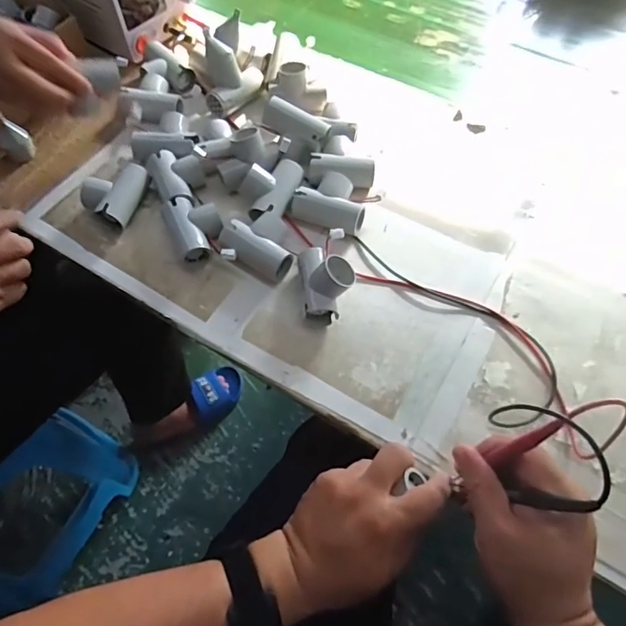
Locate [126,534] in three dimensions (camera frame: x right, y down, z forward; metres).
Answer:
(-0.409, 0.484, 1.059)

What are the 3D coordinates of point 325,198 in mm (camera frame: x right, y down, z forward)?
(13, -122, 516)

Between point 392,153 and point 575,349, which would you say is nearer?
point 575,349

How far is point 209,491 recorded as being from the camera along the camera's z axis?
111.0cm

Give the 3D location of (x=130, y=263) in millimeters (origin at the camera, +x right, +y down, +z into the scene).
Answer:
(-197, -54, 524)

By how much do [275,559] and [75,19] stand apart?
0.679 meters

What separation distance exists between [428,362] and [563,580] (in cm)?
20.1

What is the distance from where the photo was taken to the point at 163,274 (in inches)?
20.43

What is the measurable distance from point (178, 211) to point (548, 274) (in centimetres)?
39.4

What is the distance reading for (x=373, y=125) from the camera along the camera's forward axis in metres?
0.600

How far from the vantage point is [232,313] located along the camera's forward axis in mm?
483

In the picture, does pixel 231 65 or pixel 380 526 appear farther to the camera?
pixel 231 65

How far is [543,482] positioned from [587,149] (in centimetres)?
48.3

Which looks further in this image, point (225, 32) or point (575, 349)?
point (225, 32)

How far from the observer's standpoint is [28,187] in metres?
0.568

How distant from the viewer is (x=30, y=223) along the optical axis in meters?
0.531

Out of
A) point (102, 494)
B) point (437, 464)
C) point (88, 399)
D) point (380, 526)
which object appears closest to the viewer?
point (380, 526)

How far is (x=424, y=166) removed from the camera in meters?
0.579

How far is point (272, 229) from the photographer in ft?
1.690

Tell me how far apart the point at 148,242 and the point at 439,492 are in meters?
0.389

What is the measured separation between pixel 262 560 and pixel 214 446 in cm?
82.9

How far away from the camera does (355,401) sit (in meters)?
0.438

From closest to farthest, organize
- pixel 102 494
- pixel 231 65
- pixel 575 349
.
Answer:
pixel 575 349 → pixel 231 65 → pixel 102 494
